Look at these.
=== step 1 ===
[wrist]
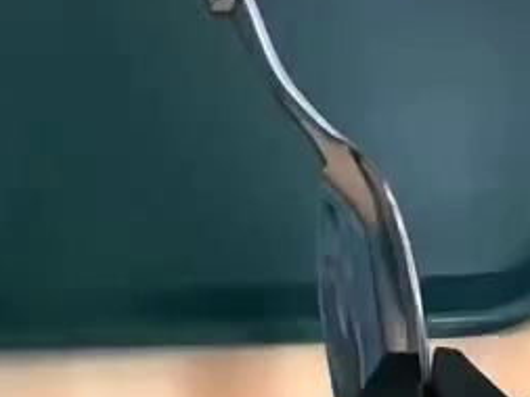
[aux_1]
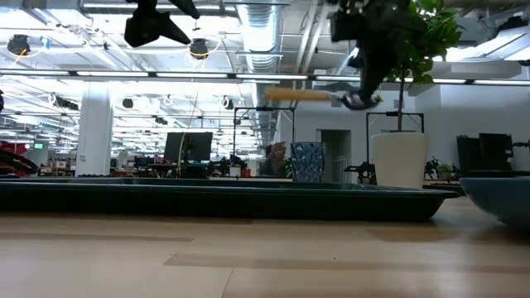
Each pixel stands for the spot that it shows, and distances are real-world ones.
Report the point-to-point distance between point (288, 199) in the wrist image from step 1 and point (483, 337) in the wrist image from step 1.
around 96 millimeters
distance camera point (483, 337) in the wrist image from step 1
around 262 millimeters
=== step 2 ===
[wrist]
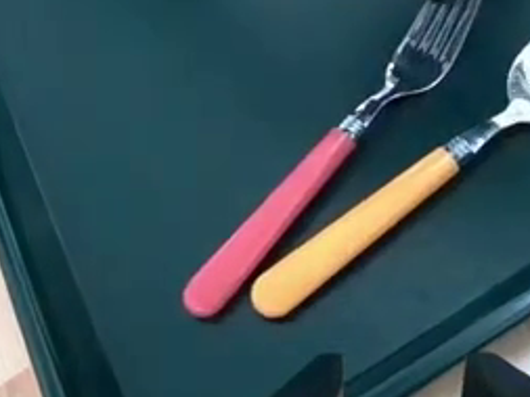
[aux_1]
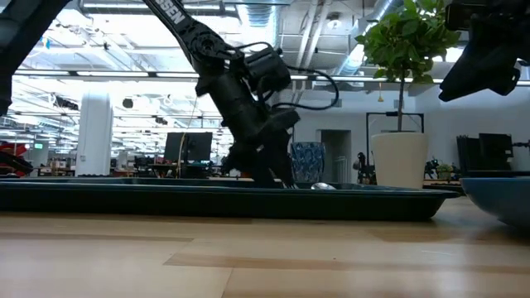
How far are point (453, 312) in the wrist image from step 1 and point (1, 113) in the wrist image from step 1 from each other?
around 188 millimeters
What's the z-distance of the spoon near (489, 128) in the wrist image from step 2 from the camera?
around 267 millimeters
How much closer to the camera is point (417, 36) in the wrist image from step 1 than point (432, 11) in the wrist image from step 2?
48 millimeters
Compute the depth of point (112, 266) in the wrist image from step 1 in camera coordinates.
around 265 millimeters
